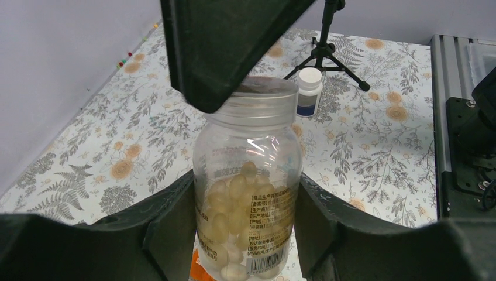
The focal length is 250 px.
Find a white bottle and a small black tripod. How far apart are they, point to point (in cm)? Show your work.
White bottle: pixel (310, 85), depth: about 43.2 cm
Small black tripod: pixel (324, 49), depth: about 50.4 cm
Offset in the image plane: about 10.0 cm
Depth offset = 50.4 - 43.2 = 7.2 cm
Total distance = sqrt(offset in the image plane^2 + depth offset^2) = sqrt(10.0^2 + 7.2^2) = 12.3 cm
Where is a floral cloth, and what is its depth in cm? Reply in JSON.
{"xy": [117, 155], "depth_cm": 48.0}
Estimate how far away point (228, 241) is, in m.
0.109
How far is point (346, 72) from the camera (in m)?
0.519
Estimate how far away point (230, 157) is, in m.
0.101
